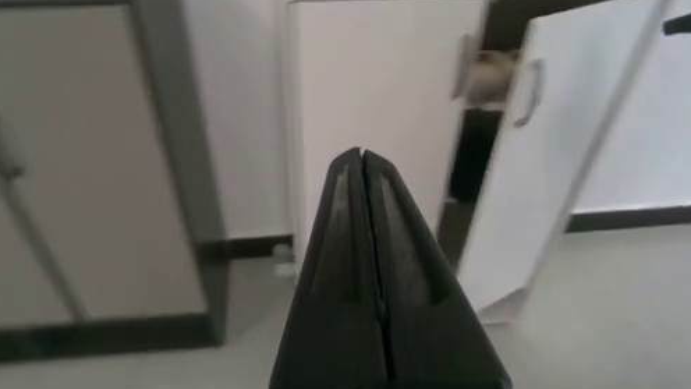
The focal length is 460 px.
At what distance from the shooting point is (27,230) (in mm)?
804

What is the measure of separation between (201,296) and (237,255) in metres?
0.23

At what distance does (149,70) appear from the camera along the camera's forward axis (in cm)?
61.9

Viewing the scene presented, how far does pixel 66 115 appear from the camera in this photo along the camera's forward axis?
65.0 centimetres

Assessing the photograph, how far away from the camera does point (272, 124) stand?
1.00 meters

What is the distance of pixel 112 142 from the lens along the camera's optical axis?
68.8 centimetres

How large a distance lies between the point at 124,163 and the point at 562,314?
99.5 cm

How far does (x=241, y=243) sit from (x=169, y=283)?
30.0cm

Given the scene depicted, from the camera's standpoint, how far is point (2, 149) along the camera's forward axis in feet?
2.24

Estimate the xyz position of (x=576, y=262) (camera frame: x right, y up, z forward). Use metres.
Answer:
(0.569, -0.169, 1.138)

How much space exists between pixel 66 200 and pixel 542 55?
780mm

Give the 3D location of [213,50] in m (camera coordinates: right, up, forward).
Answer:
(-0.262, 0.285, 0.881)

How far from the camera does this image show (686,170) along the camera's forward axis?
4.037 feet

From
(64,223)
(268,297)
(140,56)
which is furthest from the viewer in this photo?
(268,297)

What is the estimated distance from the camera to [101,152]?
27.57 inches

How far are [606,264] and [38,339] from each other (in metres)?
1.36

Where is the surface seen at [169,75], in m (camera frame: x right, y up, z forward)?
(-0.281, 0.188, 0.702)

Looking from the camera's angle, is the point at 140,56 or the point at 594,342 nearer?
the point at 140,56

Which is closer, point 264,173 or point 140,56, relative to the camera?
point 140,56

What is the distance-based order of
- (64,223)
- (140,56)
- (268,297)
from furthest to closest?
(268,297)
(64,223)
(140,56)

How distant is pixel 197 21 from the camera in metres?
0.84

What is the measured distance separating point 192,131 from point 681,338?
1133 mm
